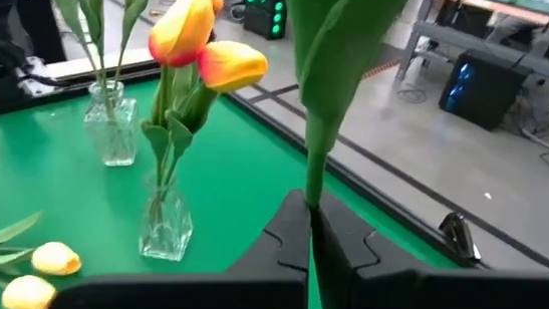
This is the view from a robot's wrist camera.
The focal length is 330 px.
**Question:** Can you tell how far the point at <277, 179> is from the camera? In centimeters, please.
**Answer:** It's roughly 55.5 centimeters from the lens.

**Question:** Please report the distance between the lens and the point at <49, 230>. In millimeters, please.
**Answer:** About 433 millimeters.

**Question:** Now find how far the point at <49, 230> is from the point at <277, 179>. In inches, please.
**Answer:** Close to 13.0 inches.

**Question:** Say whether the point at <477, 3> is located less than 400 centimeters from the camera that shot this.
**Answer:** Yes.

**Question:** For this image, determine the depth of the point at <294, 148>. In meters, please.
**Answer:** It's about 0.629 meters away.

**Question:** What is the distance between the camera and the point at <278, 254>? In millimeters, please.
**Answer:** Approximately 63 millimeters.

